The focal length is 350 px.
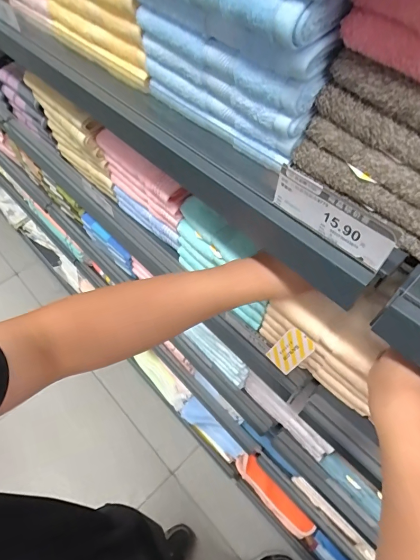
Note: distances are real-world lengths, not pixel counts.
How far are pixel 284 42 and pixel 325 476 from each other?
72.2 centimetres

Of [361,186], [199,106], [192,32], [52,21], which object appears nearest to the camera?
[361,186]

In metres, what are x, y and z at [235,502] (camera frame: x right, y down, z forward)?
(0.097, 0.856, 1.349)

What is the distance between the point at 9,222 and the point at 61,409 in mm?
1154

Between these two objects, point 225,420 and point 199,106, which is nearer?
point 199,106

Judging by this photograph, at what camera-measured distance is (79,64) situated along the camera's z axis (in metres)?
0.437

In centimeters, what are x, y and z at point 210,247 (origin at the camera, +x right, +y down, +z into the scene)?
(0.1, -4.6, 49.3)

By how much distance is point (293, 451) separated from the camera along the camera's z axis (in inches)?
27.81

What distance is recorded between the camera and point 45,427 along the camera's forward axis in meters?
1.475

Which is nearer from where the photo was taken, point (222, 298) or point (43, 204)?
point (222, 298)

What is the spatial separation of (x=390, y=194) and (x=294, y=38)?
0.123m

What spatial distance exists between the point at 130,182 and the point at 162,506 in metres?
1.289

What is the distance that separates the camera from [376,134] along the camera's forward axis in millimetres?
236

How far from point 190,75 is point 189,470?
4.729 feet

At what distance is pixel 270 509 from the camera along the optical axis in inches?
42.74

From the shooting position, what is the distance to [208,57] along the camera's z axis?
0.287 metres

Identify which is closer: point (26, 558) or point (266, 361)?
point (26, 558)

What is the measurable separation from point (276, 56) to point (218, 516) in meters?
1.525

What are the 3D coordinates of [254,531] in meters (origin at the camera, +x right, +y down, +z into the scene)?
(0.165, 0.926, 1.290)

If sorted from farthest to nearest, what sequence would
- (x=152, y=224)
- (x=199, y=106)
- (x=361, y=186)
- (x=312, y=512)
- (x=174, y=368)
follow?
(x=174, y=368)
(x=312, y=512)
(x=152, y=224)
(x=199, y=106)
(x=361, y=186)

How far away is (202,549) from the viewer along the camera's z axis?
1280 millimetres

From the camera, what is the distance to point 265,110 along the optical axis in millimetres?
282

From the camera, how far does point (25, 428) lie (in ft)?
4.785
